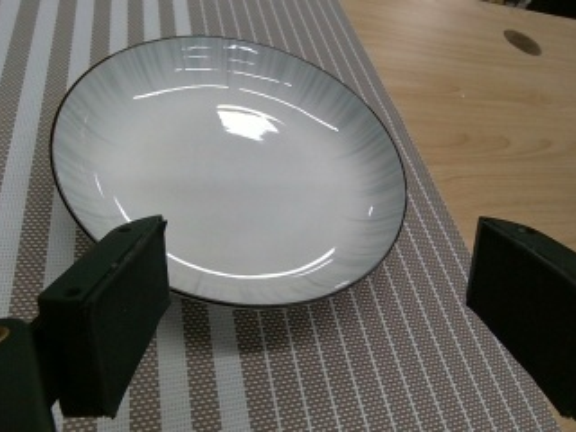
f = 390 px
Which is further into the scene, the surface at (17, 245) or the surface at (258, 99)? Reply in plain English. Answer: Farther: the surface at (258, 99)
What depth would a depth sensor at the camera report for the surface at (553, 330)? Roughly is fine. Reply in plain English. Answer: Maybe 3 inches.
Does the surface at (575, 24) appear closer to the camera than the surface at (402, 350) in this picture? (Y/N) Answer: N
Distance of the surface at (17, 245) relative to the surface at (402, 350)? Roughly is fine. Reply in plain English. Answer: About 7 inches apart.
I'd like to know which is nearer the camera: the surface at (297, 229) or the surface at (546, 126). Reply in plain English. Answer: The nearer one is the surface at (297, 229).
